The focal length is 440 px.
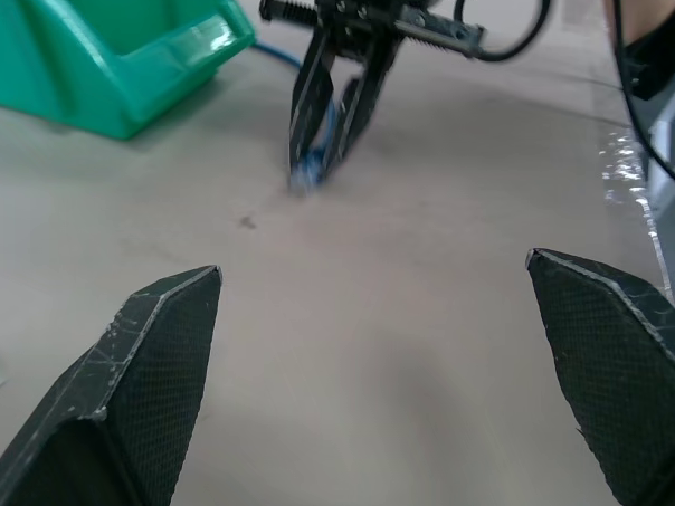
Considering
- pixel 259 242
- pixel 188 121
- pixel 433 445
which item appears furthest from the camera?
pixel 188 121

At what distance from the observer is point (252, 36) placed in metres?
0.277

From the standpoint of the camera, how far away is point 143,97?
0.702 ft

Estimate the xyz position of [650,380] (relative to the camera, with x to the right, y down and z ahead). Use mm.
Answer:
(45, 18, 63)

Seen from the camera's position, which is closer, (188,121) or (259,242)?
(259,242)

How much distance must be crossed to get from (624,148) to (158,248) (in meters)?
0.255

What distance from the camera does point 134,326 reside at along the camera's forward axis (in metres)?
0.067

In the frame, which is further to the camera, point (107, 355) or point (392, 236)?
point (392, 236)

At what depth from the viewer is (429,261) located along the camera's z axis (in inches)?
6.87

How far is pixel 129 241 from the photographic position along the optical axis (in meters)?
0.175

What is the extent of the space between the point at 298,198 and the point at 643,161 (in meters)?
0.198

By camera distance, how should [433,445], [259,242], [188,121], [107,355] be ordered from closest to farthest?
[107,355]
[433,445]
[259,242]
[188,121]

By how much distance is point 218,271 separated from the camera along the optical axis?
9.9cm

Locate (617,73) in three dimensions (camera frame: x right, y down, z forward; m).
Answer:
(0.206, -0.133, 0.322)

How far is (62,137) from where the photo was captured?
22.5 cm

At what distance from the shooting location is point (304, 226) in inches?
7.42

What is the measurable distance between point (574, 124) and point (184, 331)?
0.887ft

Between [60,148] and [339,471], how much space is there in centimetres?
20.8

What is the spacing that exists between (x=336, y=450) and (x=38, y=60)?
0.232 m

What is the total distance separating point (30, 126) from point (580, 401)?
27.4cm

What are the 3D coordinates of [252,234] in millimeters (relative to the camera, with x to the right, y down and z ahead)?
(-35, -8, 183)

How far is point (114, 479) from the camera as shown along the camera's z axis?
2.35 inches

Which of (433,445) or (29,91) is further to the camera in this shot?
(29,91)
